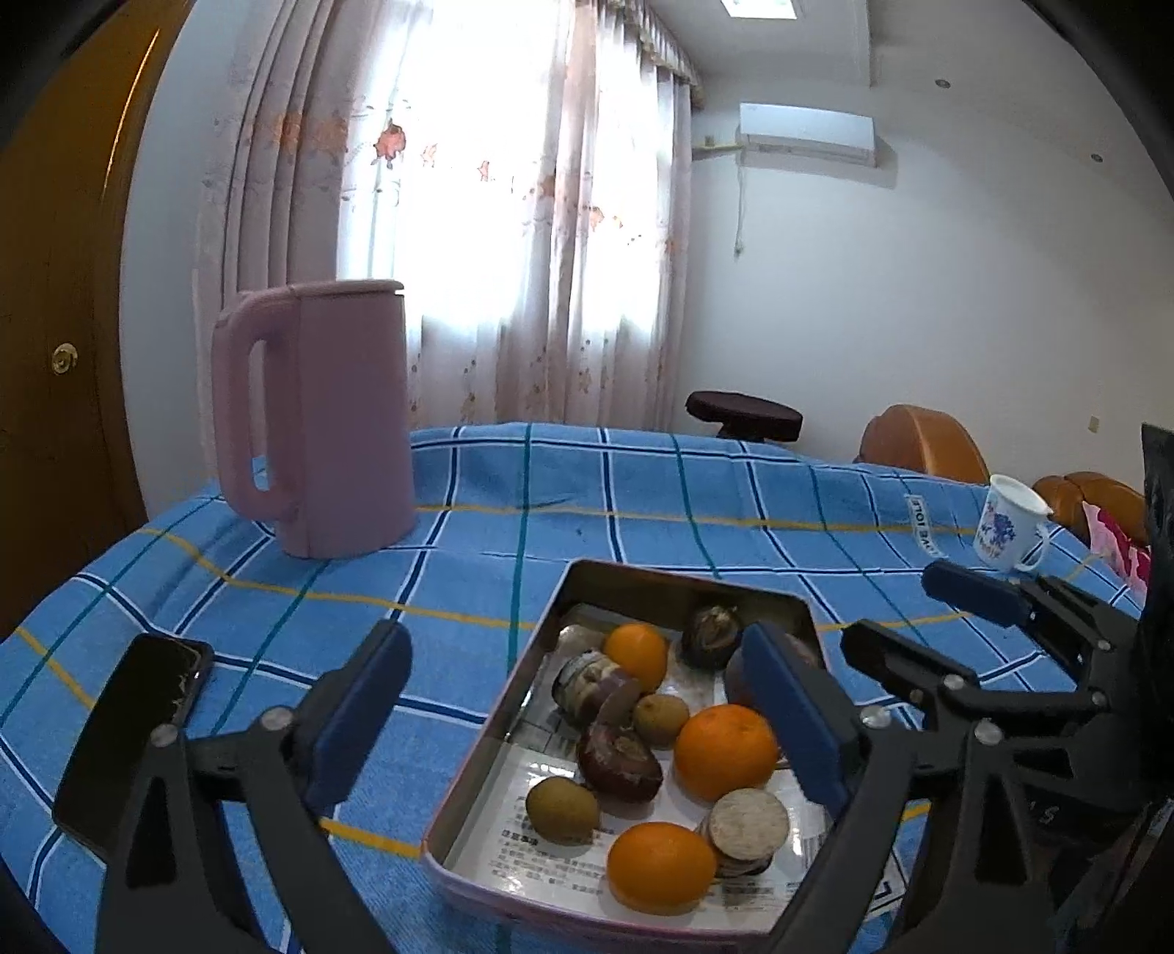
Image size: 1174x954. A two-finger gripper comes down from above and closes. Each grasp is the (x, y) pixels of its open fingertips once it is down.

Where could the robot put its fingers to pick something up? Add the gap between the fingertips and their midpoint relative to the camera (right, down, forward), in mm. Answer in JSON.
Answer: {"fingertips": [[547, 758], [671, 815]], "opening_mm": 61, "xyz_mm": [15, 122, 163]}

